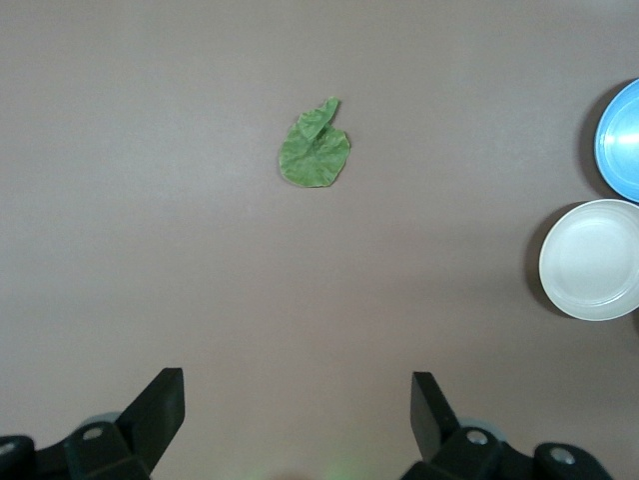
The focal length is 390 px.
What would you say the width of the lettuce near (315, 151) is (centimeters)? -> That'd be about 10.1 cm.
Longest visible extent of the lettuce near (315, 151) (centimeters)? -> It comes to about 14.7 cm.
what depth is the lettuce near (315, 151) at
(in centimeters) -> Its depth is about 62.6 cm.
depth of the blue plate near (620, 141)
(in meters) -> About 0.605 m.
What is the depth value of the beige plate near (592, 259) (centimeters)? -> 62.9 cm or so.
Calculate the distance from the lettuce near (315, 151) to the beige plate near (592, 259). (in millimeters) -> Around 487 mm, point to point.
